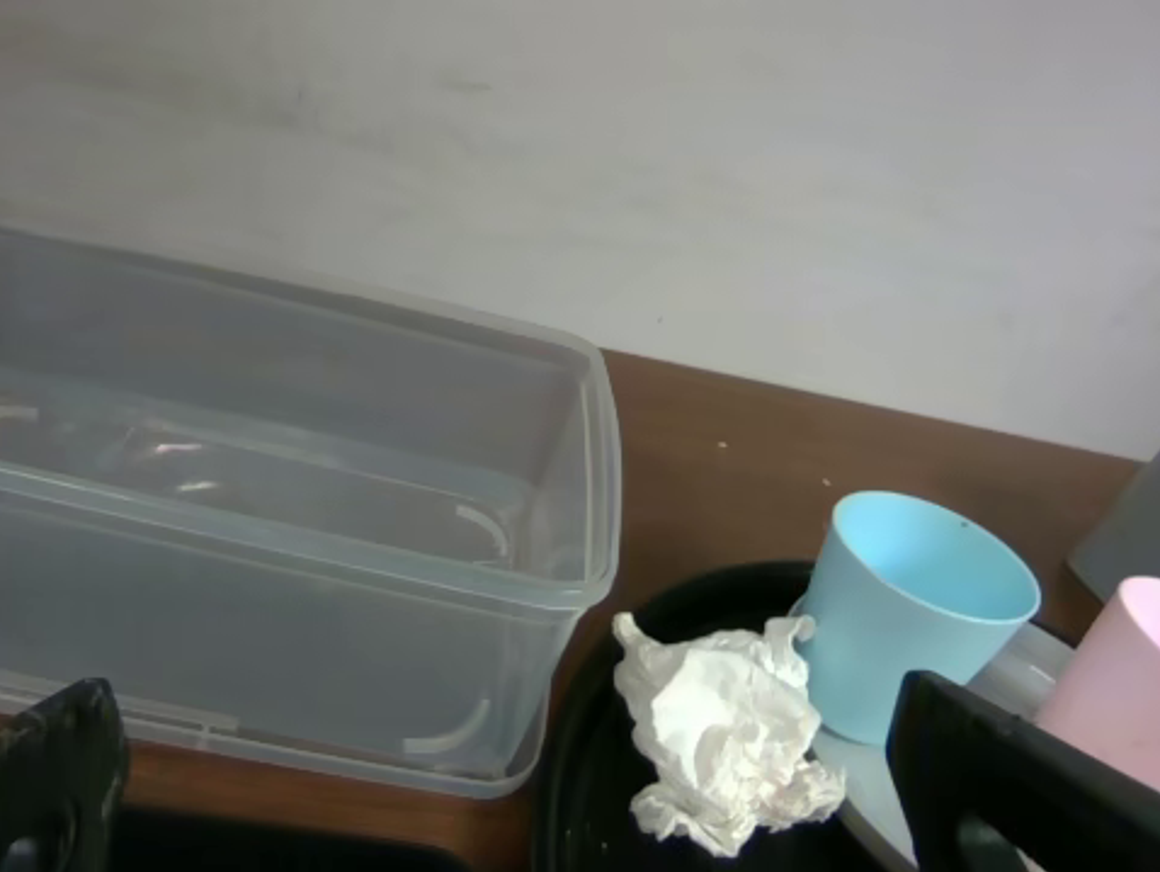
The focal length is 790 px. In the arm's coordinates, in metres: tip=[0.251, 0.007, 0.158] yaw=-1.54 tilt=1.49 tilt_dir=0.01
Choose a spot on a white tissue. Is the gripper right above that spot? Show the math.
White tissue: at (714, 693)
Going straight down, the gripper lands: below the image
Offset right in the image ≈ 0.101 m
Offset up in the image ≈ 0.128 m
Image right, in the arm's axes = (cos(yaw), sin(yaw)) = (cos(-1.54), sin(-1.54)) = (0.031, -1.000)
Image up, in the arm's axes = (-sin(yaw), cos(yaw)) = (1.000, 0.031)
Move = offset right × image right + offset up × image up = 0.101 × (0.031, -1.000) + 0.128 × (1.000, 0.031) = (0.131, -0.097) m
New position = tip + move = (0.251, 0.007) + (0.131, -0.097) = (0.382, -0.090) m
Length of the move = √(0.131² + (-0.097)²) = 0.163 m
Lined up (within 0.02 m)? 0.163 ≥ 0.02, so no
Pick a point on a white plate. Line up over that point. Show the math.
White plate: at (1015, 681)
Going straight down, the gripper lands: below the image
Offset right in the image ≈ 0.287 m
Offset up in the image ≈ 0.202 m
Image right, in the arm's axes = (cos(yaw), sin(yaw)) = (cos(-1.54), sin(-1.54)) = (0.031, -1.000)
Image up, in the arm's axes = (-sin(yaw), cos(yaw)) = (1.000, 0.031)
Move = offset right × image right + offset up × image up = 0.287 × (0.031, -1.000) + 0.202 × (1.000, 0.031) = (0.211, -0.281) m
New position = tip + move = (0.251, 0.007) + (0.211, -0.281) = (0.462, -0.274) m
Length of the move = √(0.211² + (-0.281)²) = 0.351 m
Lined up to begin with (within 0.02 m)? 0.351 ≥ 0.02, so no
